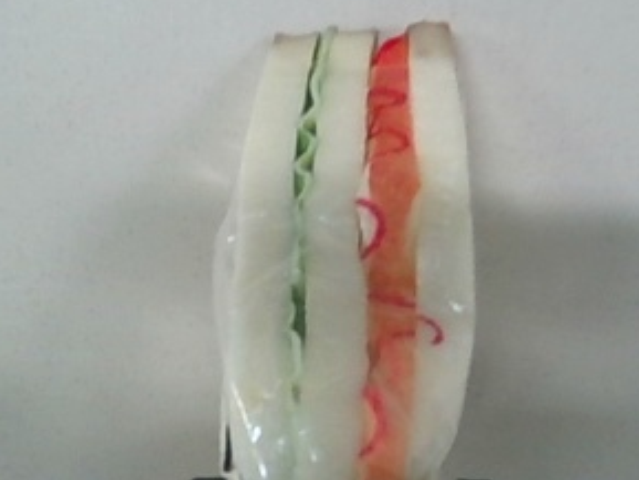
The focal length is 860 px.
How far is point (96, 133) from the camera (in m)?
0.223
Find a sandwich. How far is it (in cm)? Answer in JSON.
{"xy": [350, 348], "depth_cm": 16.3}
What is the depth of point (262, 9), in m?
0.220
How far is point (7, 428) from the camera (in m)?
0.238
